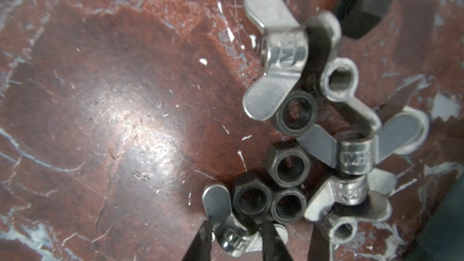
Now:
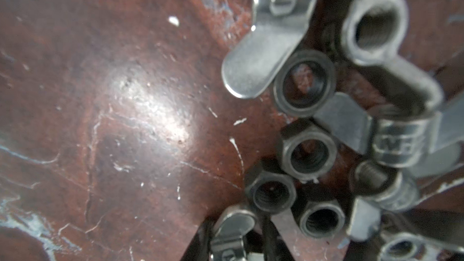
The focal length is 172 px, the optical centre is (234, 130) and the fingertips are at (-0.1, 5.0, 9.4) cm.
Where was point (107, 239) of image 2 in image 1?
[113, 248]
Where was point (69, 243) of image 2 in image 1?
[70, 255]
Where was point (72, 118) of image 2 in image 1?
[104, 131]
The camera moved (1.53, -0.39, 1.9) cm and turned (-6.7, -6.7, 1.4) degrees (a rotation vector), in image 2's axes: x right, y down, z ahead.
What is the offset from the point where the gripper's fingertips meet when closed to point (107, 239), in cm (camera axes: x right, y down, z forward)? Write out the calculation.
Match in image 1: (113, 248)
Lens distortion: small
Without the rotation = (113, 248) rotated by (6.7, 6.7, -1.4) degrees = (150, 216)
Parallax in x = 150 - 107 = 43 px
Pixels from centre = 150 - 234 = -84 px
Depth = (focal length * move right - pixels from centre * move ahead) / parallax = (172 * 1.53 - (-84) * 1.9) / 43 = (263.16 - (-159.6)) / 43 = 422.76 / 43 = 9.8 cm
Right of the camera: about -7.3 cm
Down from the camera: about 5.9 cm
From the fingertips = (right, down, depth) - fingertips = (-7.3, 5.9, 9.8) - (-0.1, 5.0, 9.4) = (-7.2, 0.9, 0.4) cm
Would closing now pinch that exact spot? no
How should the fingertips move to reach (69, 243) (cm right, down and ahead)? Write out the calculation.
Match in image 1: (70, 255)
Lens distortion: small
Without the rotation = (70, 255) rotated by (6.7, 6.7, -1.4) degrees = (116, 220)
Parallax in x = 116 - 69 = 47 px
Pixels from centre = 116 - 234 = -118 px
Depth = (focal length * move right - pixels from centre * move ahead) / parallax = (172 * 1.53 - (-118) * 1.9) / 47 = (263.16 - (-224.2)) / 47 = 487.36 / 47 = 10.4 cm
Right of the camera: about -10.1 cm
Down from the camera: about 6.5 cm
From the fingertips = (right, down, depth) - fingertips = (-10.1, 6.5, 10.4) - (-0.1, 5.0, 9.4) = (-10.0, 1.5, 1.0) cm
Would closing now pinch that exact spot? no
